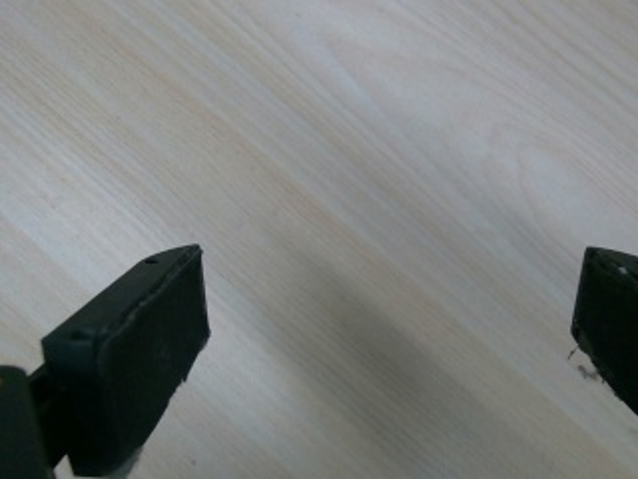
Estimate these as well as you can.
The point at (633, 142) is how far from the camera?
About 16.4 cm from the camera.
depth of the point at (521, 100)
16.8 cm from the camera.
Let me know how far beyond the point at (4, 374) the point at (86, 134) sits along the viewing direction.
Depth difference is 10.7 cm.
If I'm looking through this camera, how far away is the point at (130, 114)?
Depth: 17.2 cm.
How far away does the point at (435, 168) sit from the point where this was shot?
Maybe 16.6 cm.
